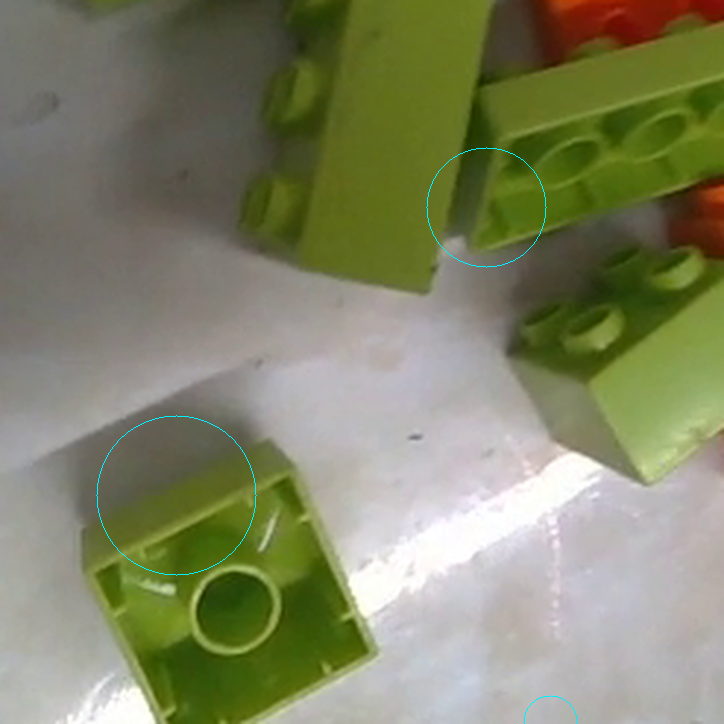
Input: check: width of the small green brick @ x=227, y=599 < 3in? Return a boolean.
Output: True
